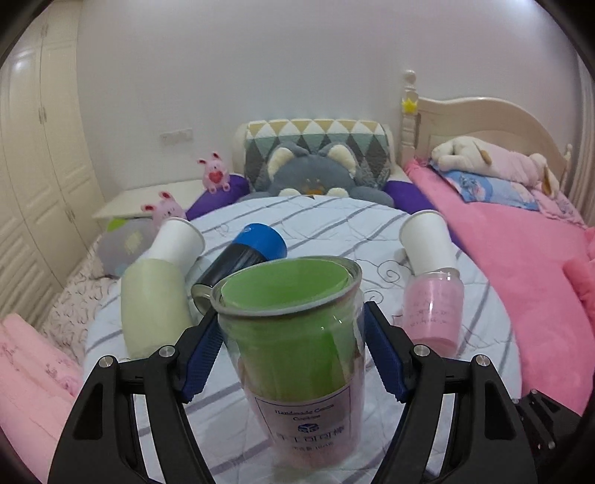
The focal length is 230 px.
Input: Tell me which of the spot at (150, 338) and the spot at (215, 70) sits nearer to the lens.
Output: the spot at (150, 338)
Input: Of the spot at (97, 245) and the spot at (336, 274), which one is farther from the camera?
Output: the spot at (97, 245)
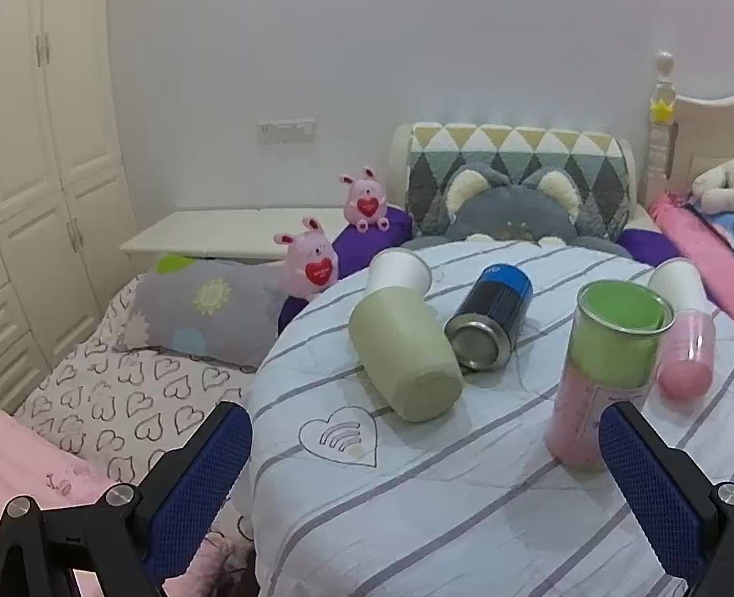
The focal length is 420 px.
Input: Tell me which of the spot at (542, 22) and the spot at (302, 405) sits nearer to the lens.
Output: the spot at (302, 405)
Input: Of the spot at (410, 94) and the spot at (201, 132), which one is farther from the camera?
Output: the spot at (201, 132)
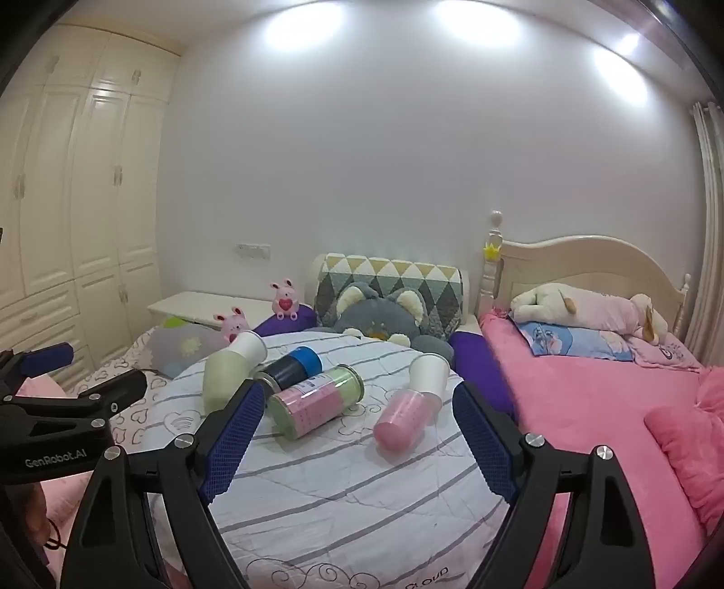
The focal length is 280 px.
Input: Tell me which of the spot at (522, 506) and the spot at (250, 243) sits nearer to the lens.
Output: the spot at (522, 506)
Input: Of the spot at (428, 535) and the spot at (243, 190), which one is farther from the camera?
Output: the spot at (243, 190)
